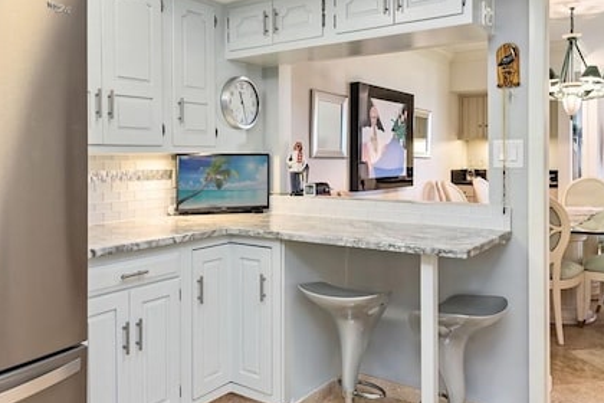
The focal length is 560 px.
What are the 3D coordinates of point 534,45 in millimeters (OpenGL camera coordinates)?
(1034, 697, -2470)

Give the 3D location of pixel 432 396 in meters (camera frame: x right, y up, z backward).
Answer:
(0.50, -0.75, -2.24)

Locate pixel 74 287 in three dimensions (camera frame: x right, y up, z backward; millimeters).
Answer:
(-663, -247, -1618)

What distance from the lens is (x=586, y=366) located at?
347 cm

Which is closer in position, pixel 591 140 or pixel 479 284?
pixel 479 284

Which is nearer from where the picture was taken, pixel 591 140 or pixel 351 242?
pixel 351 242

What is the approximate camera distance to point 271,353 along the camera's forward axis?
2.69 m

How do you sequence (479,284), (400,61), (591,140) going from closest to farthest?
(479,284) → (400,61) → (591,140)

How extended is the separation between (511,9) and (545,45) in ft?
0.76

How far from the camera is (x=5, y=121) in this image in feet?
4.49

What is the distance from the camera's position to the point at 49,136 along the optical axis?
58.8 inches

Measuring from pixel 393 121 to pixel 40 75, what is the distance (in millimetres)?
3795

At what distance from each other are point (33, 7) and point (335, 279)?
206 centimetres

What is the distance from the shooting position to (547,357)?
8.62 feet

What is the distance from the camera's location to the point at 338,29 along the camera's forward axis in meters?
2.70

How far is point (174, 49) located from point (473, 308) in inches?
75.4

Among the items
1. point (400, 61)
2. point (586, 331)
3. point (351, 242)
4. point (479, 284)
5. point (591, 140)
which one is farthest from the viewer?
point (591, 140)

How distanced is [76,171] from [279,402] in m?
1.58

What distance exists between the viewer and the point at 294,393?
2.73m

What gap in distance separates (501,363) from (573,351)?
1296 millimetres

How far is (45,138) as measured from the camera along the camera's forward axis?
148 cm

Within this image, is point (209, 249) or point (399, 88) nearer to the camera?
point (209, 249)

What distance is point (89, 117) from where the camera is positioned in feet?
7.91
